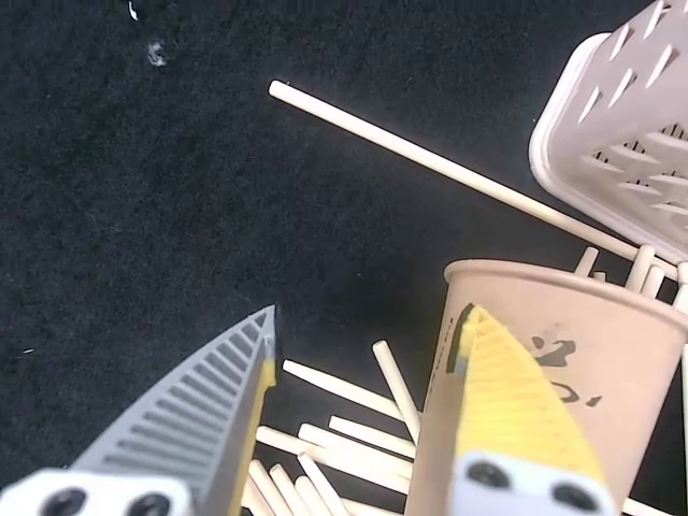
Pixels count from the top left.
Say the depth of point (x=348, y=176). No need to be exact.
0.19 meters.
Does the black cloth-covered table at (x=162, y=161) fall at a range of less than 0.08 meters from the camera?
No.
